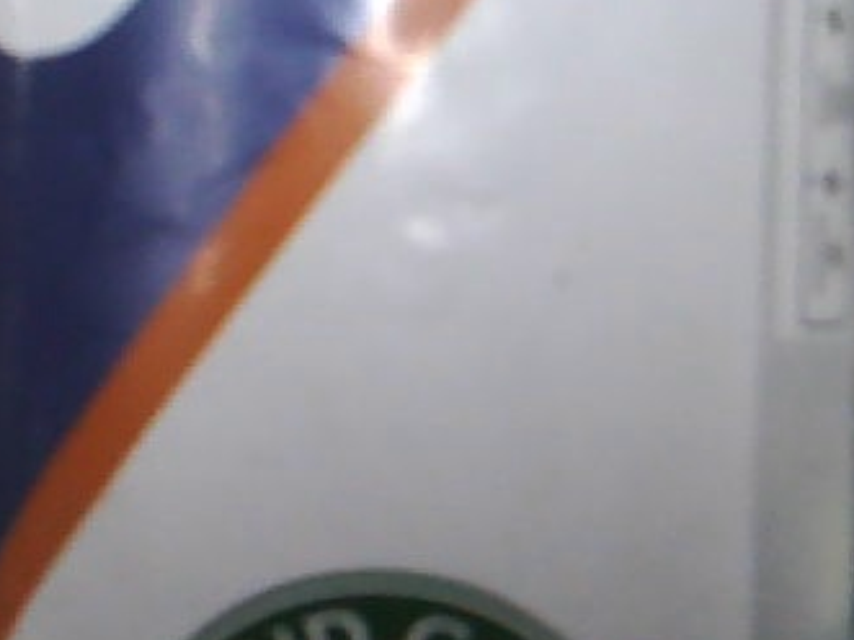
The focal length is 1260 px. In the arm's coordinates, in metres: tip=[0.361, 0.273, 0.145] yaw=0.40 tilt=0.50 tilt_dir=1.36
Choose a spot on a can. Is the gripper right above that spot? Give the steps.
Can: at (398, 292)
Going straight down, the gripper lands at: (315, 547)
Error right in the picture ~ -0.016 m (measured in the arm's xy plane; from this camera angle, the point appears right of the landing spot)
Error up in the picture ~ 0.026 m
Picture right, in the arm's axes = (cos(yaw), sin(yaw)) = (cos(0.40), sin(0.40)) = (0.921, 0.389)
Picture up, in the arm's axes = (-sin(yaw), cos(yaw)) = (-0.389, 0.921)
Move = error right * picture right + error up * picture up = -0.016 * (0.921, 0.389) + 0.026 * (-0.389, 0.921) = (-0.025, 0.018) m
New position = tip + move = (0.361, 0.273) + (-0.025, 0.018) = (0.336, 0.291) m
Length of the move = sqrt((-0.025)**2 + 0.018**2) = 0.031 m
Lined up (within 0.02 m)? 0.031 >= 0.02, so no
